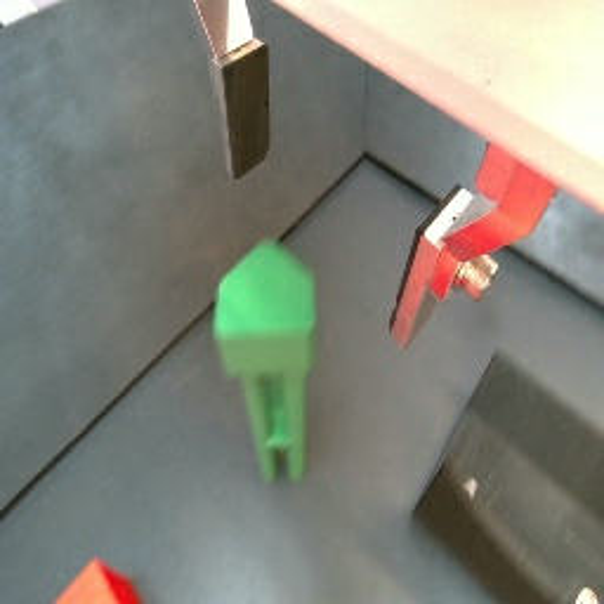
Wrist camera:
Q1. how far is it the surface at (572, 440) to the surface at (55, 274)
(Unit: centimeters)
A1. 37.4

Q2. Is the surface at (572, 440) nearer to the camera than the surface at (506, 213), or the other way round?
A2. surface at (506, 213)

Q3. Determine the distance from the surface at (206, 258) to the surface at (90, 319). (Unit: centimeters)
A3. 10.0

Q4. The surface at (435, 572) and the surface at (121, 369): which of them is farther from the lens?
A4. surface at (121, 369)

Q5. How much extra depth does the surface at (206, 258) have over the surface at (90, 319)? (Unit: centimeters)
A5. 4.9

